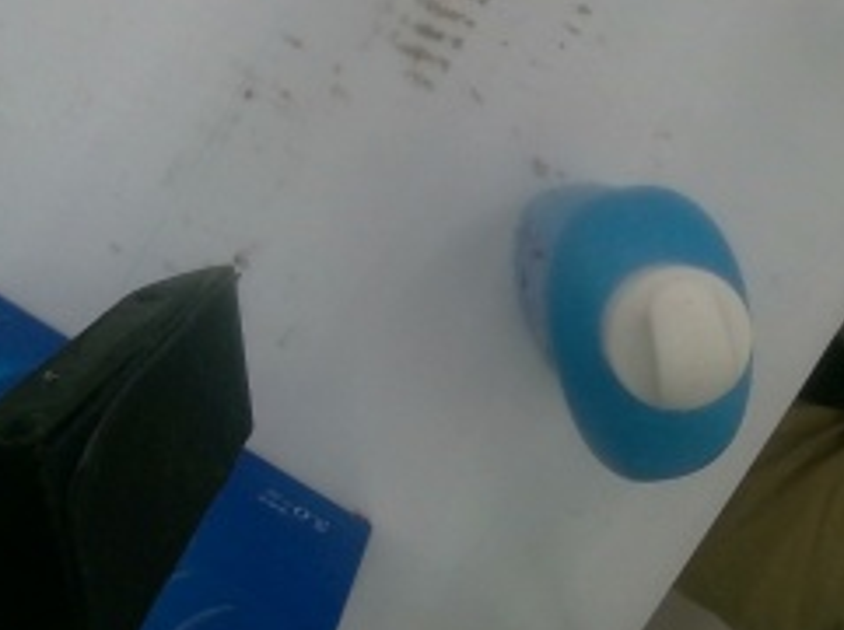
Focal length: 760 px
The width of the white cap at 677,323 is 3.2 cm.
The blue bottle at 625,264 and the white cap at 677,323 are 2.5 cm apart.
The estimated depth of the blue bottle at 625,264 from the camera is 18.1 cm.
